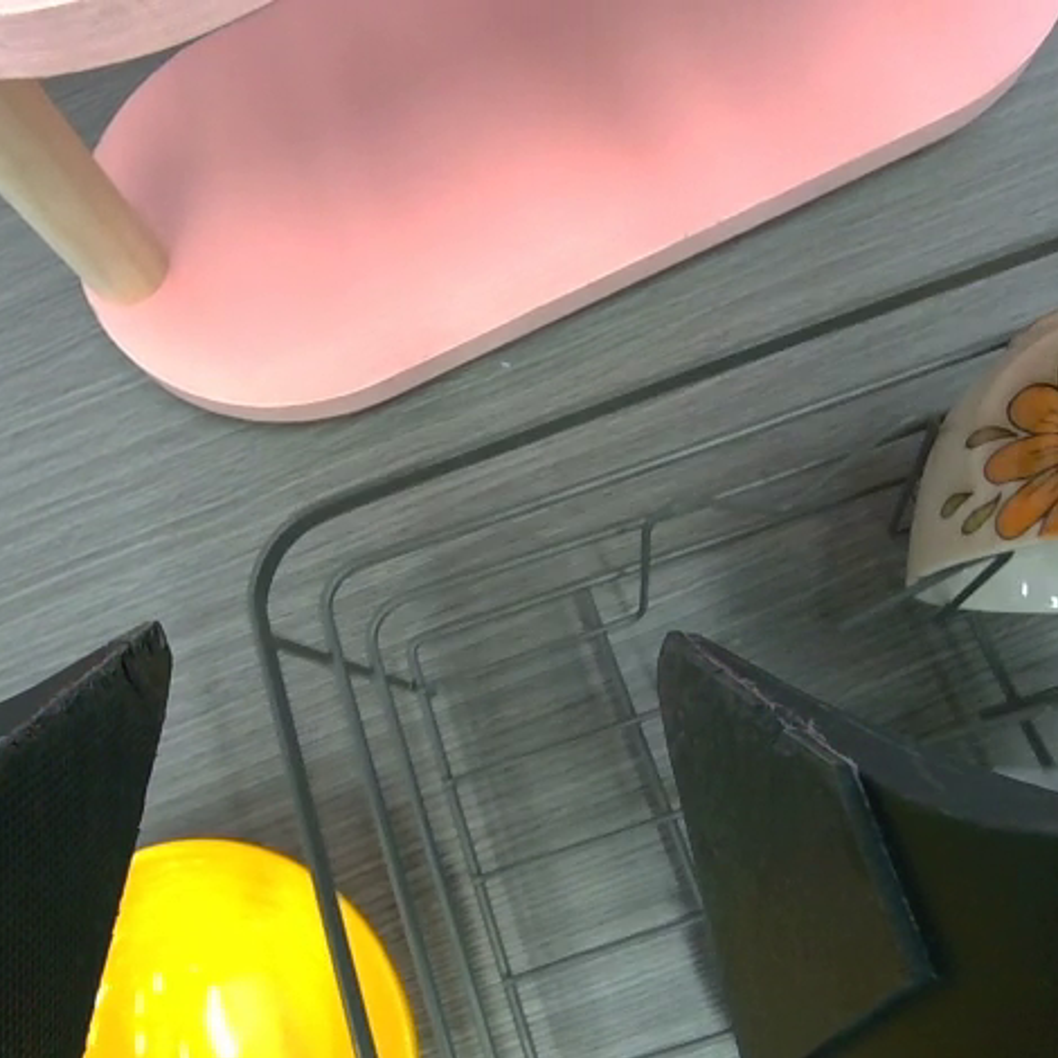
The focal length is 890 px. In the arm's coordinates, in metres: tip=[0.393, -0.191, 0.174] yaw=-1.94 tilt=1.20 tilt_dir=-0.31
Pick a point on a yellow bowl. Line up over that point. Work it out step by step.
Yellow bowl: at (219, 984)
Spot straight below the gripper: (498, 742)
Gap right in the image ≈ -0.091 m
Gap up in the image ≈ -0.076 m
Image right, in the arm's axes = (cos(yaw), sin(yaw)) = (cos(-1.94), sin(-1.94)) = (-0.361, -0.933)
Image up, in the arm's axes = (-sin(yaw), cos(yaw)) = (0.933, -0.361)
Move = gap right × image right + gap up × image up = -0.091 × (-0.361, -0.933) + (-0.076) × (0.933, -0.361) = (-0.038, 0.112) m
Goal = tip + move = (0.393, -0.191) + (-0.038, 0.112) = (0.355, -0.079) m
Length of the move = √((-0.038)² + 0.112²) = 0.118 m
Lined up to begin with (within 0.02 m)? 0.118 ≥ 0.02, so no
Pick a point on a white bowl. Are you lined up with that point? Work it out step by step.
White bowl: at (1043, 467)
Spot straight below the gripper: (498, 742)
Gap right in the image ≈ 0.123 m
Gap up in the image ≈ 0.042 m
Image right, in the arm's axes = (cos(yaw), sin(yaw)) = (cos(-1.94), sin(-1.94)) = (-0.361, -0.933)
Image up, in the arm's axes = (-sin(yaw), cos(yaw)) = (0.933, -0.361)
Move = gap right × image right + gap up × image up = 0.123 × (-0.361, -0.933) + 0.042 × (0.933, -0.361) = (-0.005, -0.130) m
Goal = tip + move = (0.393, -0.191) + (-0.005, -0.130) = (0.388, -0.321) m
Length of the move = √((-0.005)² + (-0.130)²) = 0.130 m
Lined up (within 0.02 m)? 0.130 ≥ 0.02, so no
